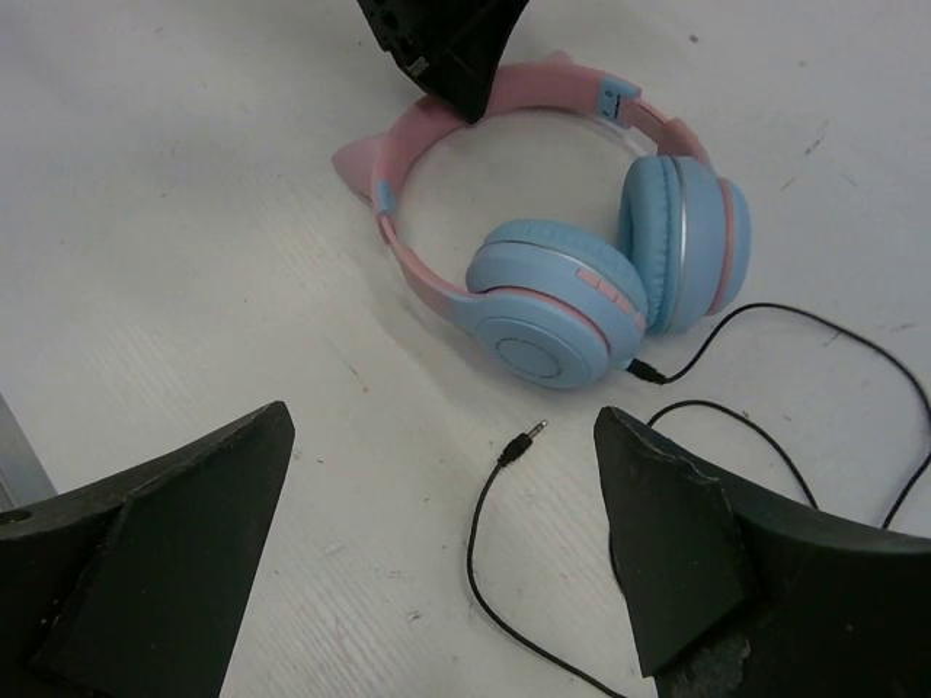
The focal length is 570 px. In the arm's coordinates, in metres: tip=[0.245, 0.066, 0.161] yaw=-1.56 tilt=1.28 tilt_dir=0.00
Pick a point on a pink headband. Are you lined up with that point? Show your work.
Pink headband: pixel (373, 166)
Where the gripper would land if lowered straight down: (443, 503)
Offset right in the picture ≈ -0.046 m
Offset up in the picture ≈ 0.189 m
Picture right, in the arm's axes = (cos(yaw), sin(yaw)) = (cos(-1.56), sin(-1.56)) = (0.011, -1.000)
Picture up, in the arm's axes = (-sin(yaw), cos(yaw)) = (1.000, 0.011)
Move = offset right * picture right + offset up * picture up = -0.046 * (0.011, -1.000) + 0.189 * (1.000, 0.011) = (0.188, 0.048) m
New position = tip + move = (0.245, 0.066) + (0.188, 0.048) = (0.433, 0.114) m
Distance to move = sqrt(0.188^2 + 0.048^2) = 0.194 m
Lined up (within 0.02 m)? 0.194 >= 0.02, so no
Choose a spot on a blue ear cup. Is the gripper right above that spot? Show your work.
Blue ear cup: pixel (563, 309)
Where the gripper would land if lowered straight down: (443, 503)
Offset right in the picture ≈ 0.050 m
Offset up in the picture ≈ 0.071 m
Picture right, in the arm's axes = (cos(yaw), sin(yaw)) = (cos(-1.56), sin(-1.56)) = (0.011, -1.000)
Picture up, in the arm's axes = (-sin(yaw), cos(yaw)) = (1.000, 0.011)
Move = offset right * picture right + offset up * picture up = 0.050 * (0.011, -1.000) + 0.071 * (1.000, 0.011) = (0.072, -0.049) m
New position = tip + move = (0.245, 0.066) + (0.072, -0.049) = (0.317, 0.017) m
Distance to move = sqrt(0.072^2 + (-0.049)^2) = 0.087 m
Lined up (within 0.02 m)? 0.087 >= 0.02, so no
